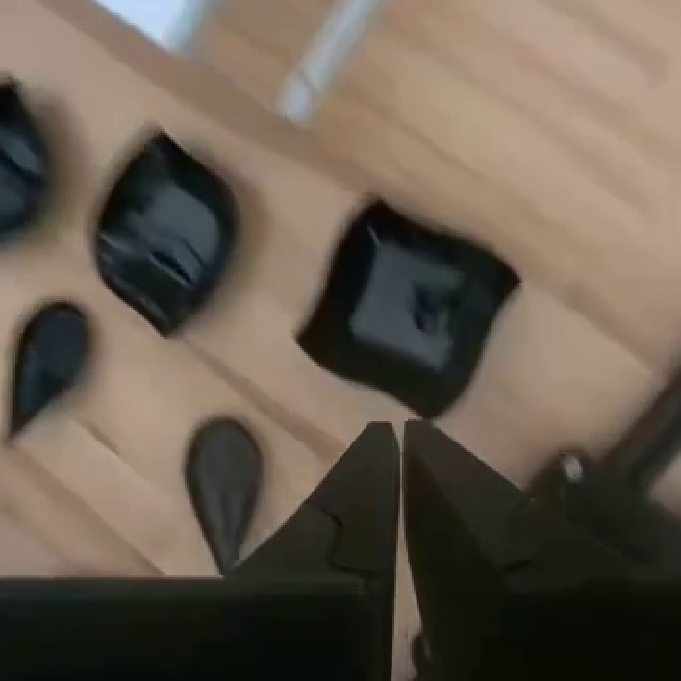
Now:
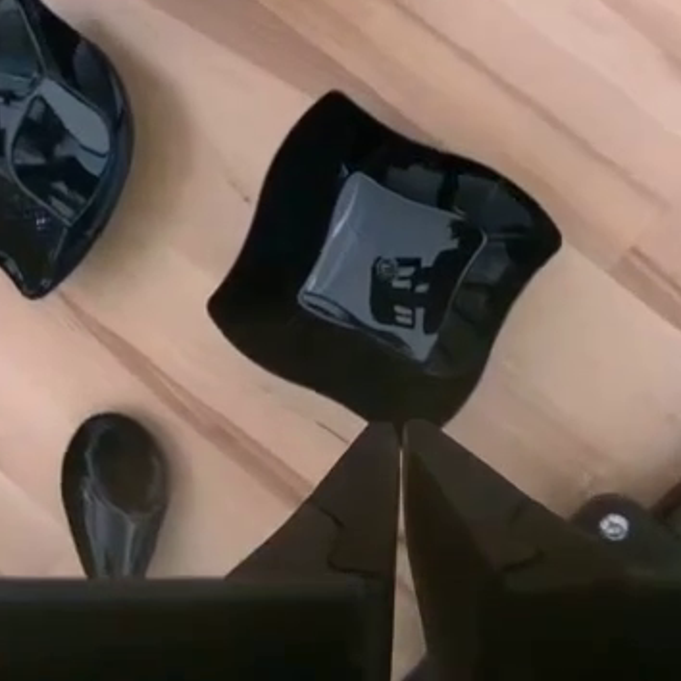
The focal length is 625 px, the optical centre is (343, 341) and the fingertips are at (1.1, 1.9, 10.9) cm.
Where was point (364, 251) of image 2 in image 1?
[395, 295]
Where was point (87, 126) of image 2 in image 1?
[205, 221]
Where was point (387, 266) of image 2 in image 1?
[411, 305]
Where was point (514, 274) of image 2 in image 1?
[494, 304]
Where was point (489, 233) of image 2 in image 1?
[478, 281]
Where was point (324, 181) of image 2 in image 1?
[368, 250]
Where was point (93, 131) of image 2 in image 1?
[209, 225]
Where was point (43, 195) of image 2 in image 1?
[176, 268]
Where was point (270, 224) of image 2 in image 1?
[335, 282]
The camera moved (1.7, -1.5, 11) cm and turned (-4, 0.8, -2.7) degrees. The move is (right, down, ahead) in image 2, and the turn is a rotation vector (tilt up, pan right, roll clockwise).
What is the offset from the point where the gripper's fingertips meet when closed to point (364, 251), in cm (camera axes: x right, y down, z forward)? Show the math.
Match in image 1: (395, 295)
Lens distortion: small
Without the rotation = (395, 295) rotated by (4, -0.8, 2.7) degrees = (390, 253)
Parallax in x = 390 - 364 = 26 px
Pixels from centre = 390 - 343 = 47 px
Depth = (focal length × move right - pixels from centre × move ahead) / parallax = (625 × 1.7 - 47 × 11) / 26 = (1062.5 - 517) / 26 = 545.5 / 26 = 21.0 cm
Right of the camera = (x - centre x) × depth / focal length = (364 - 343) × 21.0 / 625 = 0.7 cm
Down from the camera = (y - centre y) × depth / focal length = (251 - 341) × 21.0 / 625 = -3.0 cm
From the fingertips = (right, down, depth) - fingertips = (0.7, -3.0, 21.0) - (1.1, 1.9, 10.9) = (-0.4, -4.9, 10.1) cm
Between the fingers? no
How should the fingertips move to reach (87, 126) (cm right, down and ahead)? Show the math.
Match in image 1: (205, 221)
Lens distortion: small
Without the rotation = (205, 221) rotated by (4, -0.8, 2.7) degrees = (200, 168)
Parallax in x = 200 - 87 = 113 px
Pixels from centre = 200 - 343 = -143 px
Depth = (focal length × move right - pixels from centre × move ahead) / parallax = (625 × 1.7 - (-143) × 11) / 113 = (1062.5 - (-1573)) / 113 = 2635.5 / 113 = 23.3 cm
Right of the camera = (x - centre x) × depth / focal length = (87 - 343) × 23.3 / 625 = -9.5 cm
Down from the camera = (y - centre y) × depth / focal length = (126 - 341) × 23.3 / 625 = -8.0 cm
From the fingertips = (right, down, depth) - fingertips = (-9.5, -8.0, 23.3) - (1.1, 1.9, 10.9) = (-10.6, -9.9, 12.4) cm
Between the fingers? no
